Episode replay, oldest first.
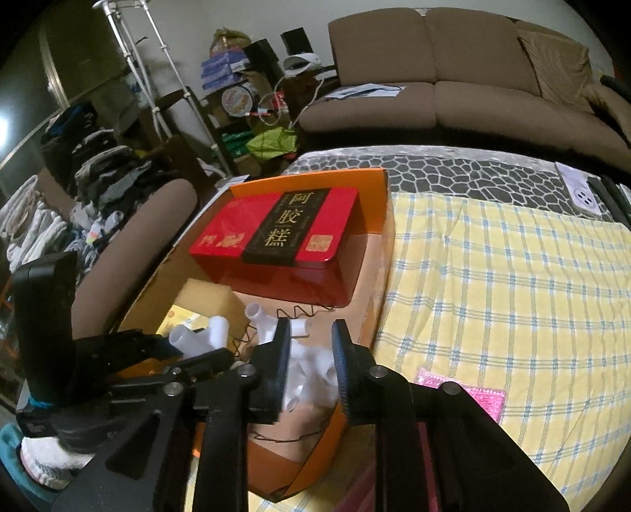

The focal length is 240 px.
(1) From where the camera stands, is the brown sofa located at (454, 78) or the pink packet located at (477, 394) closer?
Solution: The pink packet is the nearer one.
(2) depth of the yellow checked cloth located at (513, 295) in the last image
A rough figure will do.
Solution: Roughly 19 centimeters from the viewpoint.
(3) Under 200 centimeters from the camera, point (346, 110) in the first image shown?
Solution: yes
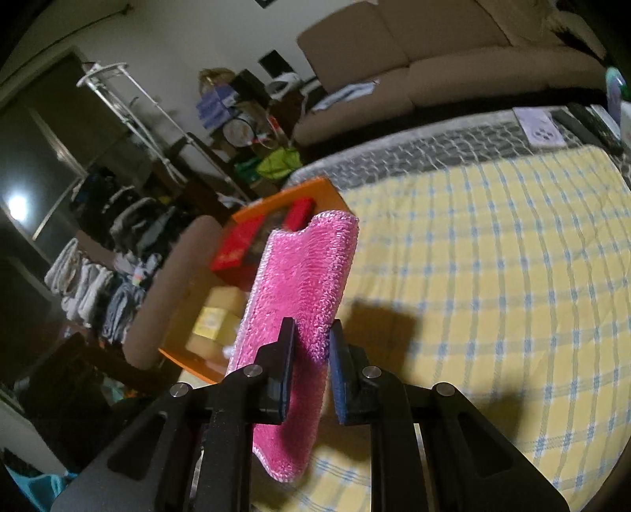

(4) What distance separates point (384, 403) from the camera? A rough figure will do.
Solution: 6 centimeters from the camera.
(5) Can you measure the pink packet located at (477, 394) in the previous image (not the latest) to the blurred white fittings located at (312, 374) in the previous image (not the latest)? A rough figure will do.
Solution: That's roughly 15 centimeters.
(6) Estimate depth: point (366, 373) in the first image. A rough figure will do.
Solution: Point (366, 373) in the first image sits about 8 centimeters away.
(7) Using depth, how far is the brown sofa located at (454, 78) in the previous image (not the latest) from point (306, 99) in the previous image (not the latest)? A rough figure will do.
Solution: About 83 centimeters, straight-line.
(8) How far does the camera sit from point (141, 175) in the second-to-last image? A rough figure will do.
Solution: The camera is 72 centimeters from point (141, 175) in the second-to-last image.
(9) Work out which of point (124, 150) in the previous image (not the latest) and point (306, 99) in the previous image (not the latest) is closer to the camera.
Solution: Going with point (124, 150) in the previous image (not the latest).
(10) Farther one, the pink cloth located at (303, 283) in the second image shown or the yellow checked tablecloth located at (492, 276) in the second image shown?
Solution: The yellow checked tablecloth is further.
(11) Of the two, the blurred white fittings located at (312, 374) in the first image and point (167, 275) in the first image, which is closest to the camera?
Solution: The blurred white fittings located at (312, 374) in the first image is closest.
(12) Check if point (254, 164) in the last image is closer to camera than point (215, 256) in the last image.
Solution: no
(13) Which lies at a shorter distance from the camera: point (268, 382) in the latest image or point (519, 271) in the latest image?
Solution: Point (268, 382) in the latest image is closer.
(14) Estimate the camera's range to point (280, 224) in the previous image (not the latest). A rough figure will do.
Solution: Close to 25 centimeters.
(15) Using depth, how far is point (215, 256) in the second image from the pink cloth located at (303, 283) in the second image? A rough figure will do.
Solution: About 35 centimeters.
